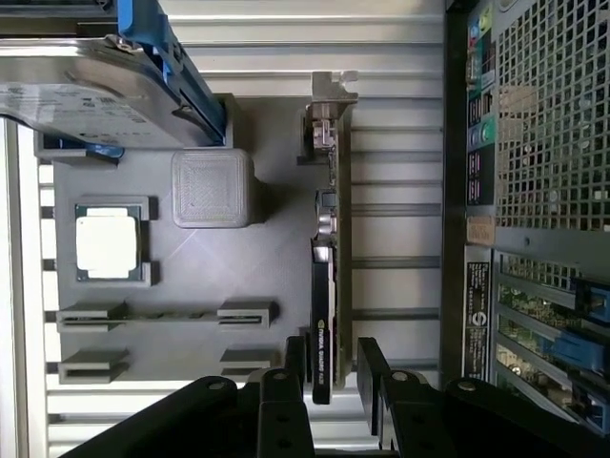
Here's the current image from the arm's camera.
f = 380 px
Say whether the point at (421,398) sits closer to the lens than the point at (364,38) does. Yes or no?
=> Yes.
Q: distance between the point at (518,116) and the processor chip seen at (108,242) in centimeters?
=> 26.6
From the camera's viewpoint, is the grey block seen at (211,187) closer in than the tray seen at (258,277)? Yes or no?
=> Yes.
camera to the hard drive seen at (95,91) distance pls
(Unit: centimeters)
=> 15.8
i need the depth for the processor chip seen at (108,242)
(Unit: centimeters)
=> 26.0
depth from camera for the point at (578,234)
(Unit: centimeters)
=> 15.3
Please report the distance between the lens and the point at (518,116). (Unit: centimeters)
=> 19.8
